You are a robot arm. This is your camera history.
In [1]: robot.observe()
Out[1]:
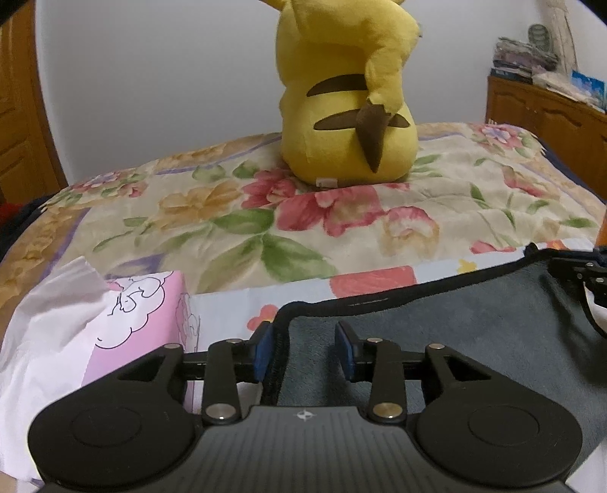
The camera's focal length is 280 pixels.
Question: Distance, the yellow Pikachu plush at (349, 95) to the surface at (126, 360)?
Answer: ~40.2 cm.

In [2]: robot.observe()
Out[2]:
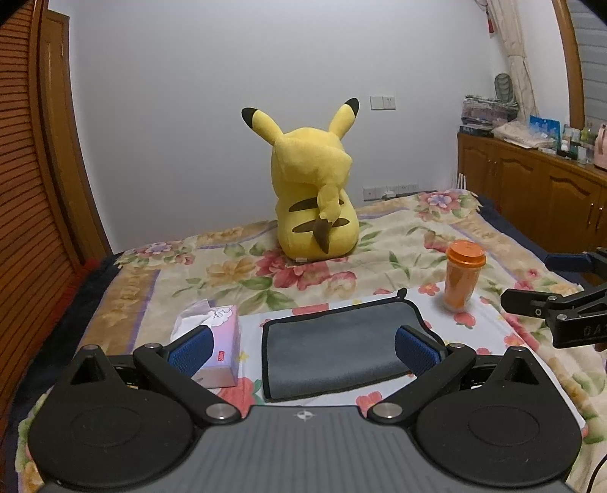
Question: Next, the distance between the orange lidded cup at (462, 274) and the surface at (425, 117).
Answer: ~160.3 cm.

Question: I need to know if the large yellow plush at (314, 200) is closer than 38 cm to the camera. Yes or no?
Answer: No.

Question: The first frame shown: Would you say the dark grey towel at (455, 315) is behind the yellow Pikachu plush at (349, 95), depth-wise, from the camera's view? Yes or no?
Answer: No.

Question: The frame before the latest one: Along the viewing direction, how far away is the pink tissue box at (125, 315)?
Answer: ~13.8 cm.

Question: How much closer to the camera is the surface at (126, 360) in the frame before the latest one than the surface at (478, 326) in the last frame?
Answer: 35.7 cm.

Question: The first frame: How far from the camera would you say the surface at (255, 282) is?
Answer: ~27.7 cm.

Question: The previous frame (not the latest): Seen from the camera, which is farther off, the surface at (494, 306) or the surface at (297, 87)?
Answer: The surface at (297, 87).

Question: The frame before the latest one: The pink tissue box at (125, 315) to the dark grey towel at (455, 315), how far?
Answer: ~22.5 cm.

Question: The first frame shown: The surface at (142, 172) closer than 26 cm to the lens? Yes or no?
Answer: No.

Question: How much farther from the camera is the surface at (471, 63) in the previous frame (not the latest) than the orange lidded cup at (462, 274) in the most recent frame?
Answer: 67.5 cm.

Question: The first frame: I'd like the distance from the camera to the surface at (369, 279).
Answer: ~23.8 cm.

